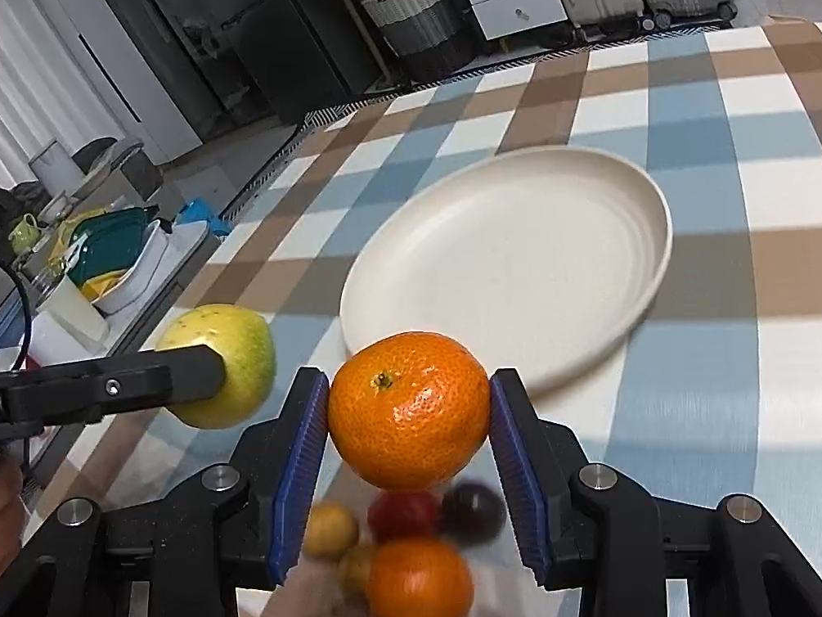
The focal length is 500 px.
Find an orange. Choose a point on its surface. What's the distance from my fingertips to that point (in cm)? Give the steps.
Where the fingertips would meet: pixel (411, 399), depth ≈ 12.9 cm
Orange: pixel (407, 404), depth ≈ 10.8 cm
Ahead = object depth - fingertip depth = 10.8 - 12.9 = -2.1 cm
Right of the fingertips ≈ -0.1 cm
Down from the fingertips ≈ -0.5 cm
Distance = sqrt(ahead^2 + right^2 + down^2) = sqrt((-2.1)^2 + (-0.1)^2 + (-0.5)^2) = 2.2 cm
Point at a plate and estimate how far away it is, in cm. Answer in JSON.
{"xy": [535, 257], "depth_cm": 29.2}
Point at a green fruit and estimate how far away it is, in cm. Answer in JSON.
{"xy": [240, 335], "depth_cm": 17.8}
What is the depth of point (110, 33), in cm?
255.6
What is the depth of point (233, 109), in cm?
272.9
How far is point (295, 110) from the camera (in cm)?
241.6
